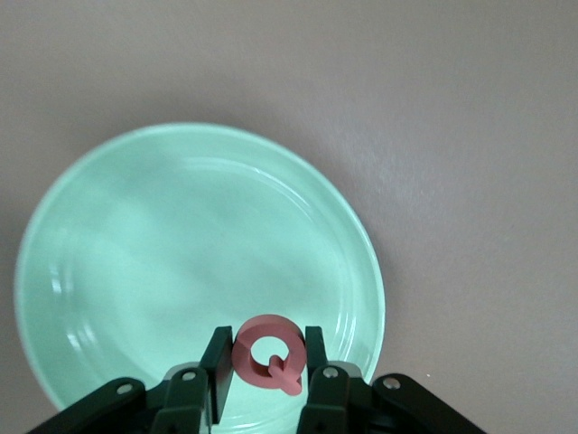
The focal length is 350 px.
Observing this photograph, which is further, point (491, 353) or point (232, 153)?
point (491, 353)

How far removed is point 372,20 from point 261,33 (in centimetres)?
5.9

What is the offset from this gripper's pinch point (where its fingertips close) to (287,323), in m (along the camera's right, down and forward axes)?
(0.009, -0.015, -0.014)

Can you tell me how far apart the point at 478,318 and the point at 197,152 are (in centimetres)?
18.5

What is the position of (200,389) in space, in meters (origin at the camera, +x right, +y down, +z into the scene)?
(-0.029, 0.054, 0.109)

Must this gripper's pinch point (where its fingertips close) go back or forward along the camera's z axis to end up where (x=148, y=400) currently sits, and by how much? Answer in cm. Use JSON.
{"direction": "back", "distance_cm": 5.4}

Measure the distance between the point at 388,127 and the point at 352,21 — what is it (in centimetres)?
5.9

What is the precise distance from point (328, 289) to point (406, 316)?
0.050 m

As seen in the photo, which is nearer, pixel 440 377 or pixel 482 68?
pixel 482 68

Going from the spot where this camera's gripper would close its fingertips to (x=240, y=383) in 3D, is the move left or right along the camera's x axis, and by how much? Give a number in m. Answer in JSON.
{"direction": "left", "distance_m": 0.020}

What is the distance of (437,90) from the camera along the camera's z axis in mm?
186

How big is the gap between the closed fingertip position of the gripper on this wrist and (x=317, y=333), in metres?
0.029

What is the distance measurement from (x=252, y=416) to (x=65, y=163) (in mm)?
186

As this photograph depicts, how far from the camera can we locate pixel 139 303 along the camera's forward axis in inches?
8.10

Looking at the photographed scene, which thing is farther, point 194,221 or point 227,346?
point 194,221

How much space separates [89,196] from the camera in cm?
18.9

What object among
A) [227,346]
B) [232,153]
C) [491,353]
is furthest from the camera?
[491,353]

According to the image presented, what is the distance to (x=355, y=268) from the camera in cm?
18.9

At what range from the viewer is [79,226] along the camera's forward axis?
0.194m

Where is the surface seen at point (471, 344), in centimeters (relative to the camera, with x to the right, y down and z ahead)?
(10.6, 7.4, 20.4)

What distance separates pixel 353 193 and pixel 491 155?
0.078 meters

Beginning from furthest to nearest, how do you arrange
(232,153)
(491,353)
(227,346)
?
(491,353) > (232,153) > (227,346)

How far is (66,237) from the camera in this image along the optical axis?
193 mm

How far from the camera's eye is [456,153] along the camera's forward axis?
0.624ft

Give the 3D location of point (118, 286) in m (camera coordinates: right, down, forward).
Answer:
(-0.101, 0.040, 0.204)

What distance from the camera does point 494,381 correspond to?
8.13 inches

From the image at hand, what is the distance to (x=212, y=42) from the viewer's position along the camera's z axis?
189 millimetres
